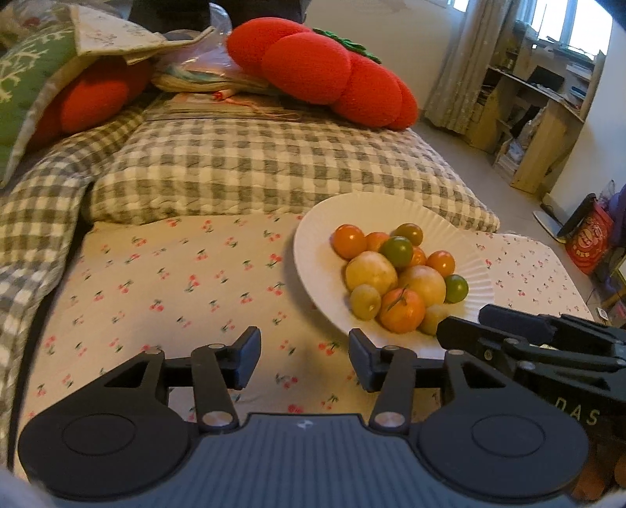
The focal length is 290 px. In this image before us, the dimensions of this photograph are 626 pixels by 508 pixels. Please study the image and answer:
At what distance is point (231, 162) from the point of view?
12.22 inches

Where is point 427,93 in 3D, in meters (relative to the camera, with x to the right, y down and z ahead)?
(0.993, -1.410, 1.904)

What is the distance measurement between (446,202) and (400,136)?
0.151m

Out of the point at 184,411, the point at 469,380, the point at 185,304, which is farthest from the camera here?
the point at 185,304

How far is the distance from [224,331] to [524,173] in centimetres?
204.5

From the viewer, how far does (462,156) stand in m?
1.662

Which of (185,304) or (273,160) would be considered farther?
(273,160)

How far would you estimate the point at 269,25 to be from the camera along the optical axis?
33.5 centimetres

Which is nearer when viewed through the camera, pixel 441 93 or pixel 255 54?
pixel 255 54

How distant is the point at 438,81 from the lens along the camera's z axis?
179.6 cm

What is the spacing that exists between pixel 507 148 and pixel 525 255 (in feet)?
5.605

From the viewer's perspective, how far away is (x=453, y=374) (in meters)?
0.074

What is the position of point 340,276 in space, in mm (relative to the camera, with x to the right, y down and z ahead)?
(34, 8, 270)

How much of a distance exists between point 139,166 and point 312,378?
0.288 metres

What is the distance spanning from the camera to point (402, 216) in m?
0.328

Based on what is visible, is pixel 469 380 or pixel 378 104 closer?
pixel 469 380

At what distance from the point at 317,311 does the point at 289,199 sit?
0.457 ft

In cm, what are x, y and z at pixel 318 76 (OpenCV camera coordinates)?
(1.9, -26.3, 33.9)

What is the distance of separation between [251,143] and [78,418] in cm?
33.8

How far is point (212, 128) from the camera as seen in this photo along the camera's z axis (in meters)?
0.342

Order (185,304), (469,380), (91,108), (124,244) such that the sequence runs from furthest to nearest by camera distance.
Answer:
(91,108)
(124,244)
(185,304)
(469,380)

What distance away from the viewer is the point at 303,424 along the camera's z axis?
6.0cm

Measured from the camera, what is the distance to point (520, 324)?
0.455ft
